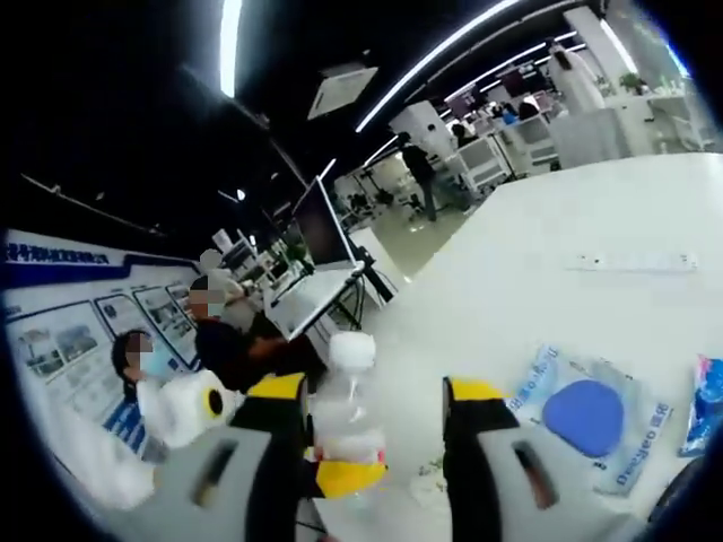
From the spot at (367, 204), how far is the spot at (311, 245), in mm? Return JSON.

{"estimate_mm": 4822}

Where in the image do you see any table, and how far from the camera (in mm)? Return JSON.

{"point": [542, 260], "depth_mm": 393}

